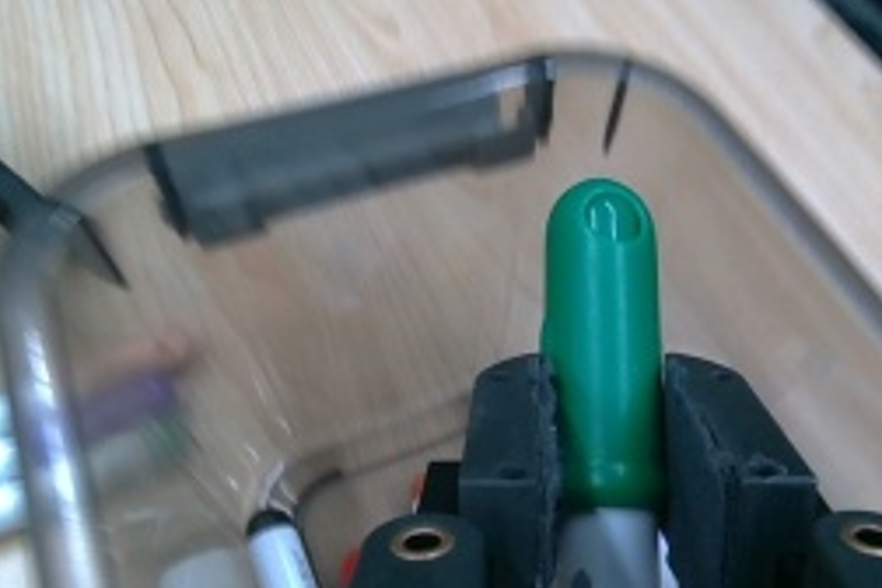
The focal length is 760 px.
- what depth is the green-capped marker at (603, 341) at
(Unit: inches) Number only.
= 4.5
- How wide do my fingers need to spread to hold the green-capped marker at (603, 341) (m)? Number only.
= 0.018
